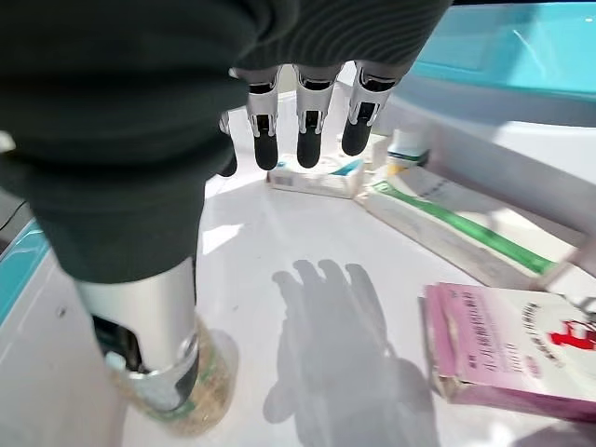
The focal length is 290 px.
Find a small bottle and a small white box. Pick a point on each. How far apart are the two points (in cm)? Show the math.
Small bottle: at (408, 151), depth ≈ 35.4 cm
Small white box: at (336, 177), depth ≈ 36.4 cm
Difference in the image plane ≈ 9.2 cm
Depth difference = 36.4 − 35.4 = 1.0 cm
Distance = √(difference in the image plane² + depth difference²) = √(9.2² + 1.0²) = 9.3 cm
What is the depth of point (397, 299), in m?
0.243
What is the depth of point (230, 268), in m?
0.298
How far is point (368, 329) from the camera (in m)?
0.225
